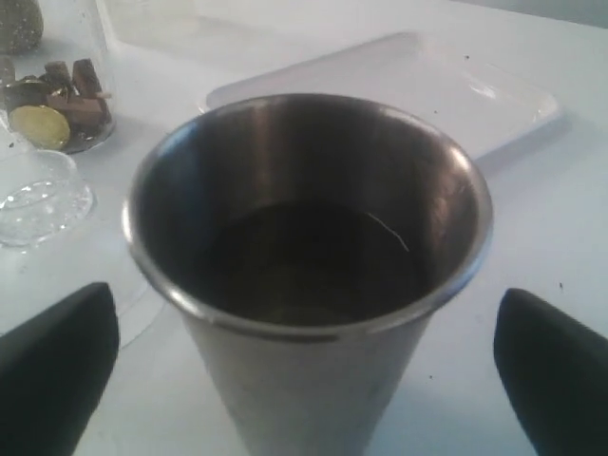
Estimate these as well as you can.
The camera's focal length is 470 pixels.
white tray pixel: (513, 105)
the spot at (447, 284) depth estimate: 94 millimetres
